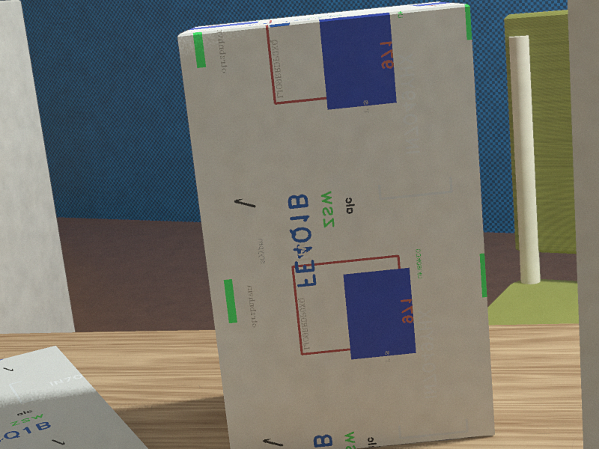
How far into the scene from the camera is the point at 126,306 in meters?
3.074

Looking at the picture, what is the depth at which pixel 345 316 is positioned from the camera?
35.5cm

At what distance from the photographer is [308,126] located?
338mm

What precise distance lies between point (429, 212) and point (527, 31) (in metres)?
1.079

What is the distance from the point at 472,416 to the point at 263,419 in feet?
0.256

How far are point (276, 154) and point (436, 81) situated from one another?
6.0 centimetres

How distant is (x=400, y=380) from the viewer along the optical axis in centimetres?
36.1

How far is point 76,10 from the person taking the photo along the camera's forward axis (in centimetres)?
415.6

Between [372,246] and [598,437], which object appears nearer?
[598,437]

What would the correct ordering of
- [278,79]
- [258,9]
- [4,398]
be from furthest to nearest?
[258,9] > [4,398] > [278,79]

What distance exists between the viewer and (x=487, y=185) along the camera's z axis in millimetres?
3455

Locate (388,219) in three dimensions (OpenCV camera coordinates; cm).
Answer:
(3.2, -0.2, 34.6)

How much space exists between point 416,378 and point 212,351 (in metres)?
0.152

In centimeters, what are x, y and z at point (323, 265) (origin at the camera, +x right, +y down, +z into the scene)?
(0.9, 1.5, 35.0)

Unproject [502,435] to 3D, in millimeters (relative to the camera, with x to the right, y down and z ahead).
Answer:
(76, 79, 367)

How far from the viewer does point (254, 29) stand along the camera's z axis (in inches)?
13.00

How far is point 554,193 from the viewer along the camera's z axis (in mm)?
1397

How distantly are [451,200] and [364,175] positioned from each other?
33 millimetres

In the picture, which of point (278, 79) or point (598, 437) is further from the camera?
point (278, 79)

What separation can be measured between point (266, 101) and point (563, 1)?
3.038 m

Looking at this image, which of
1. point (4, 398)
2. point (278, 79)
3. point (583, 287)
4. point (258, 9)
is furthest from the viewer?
point (258, 9)

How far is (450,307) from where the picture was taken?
35.5 cm

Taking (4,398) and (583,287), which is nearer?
(583,287)
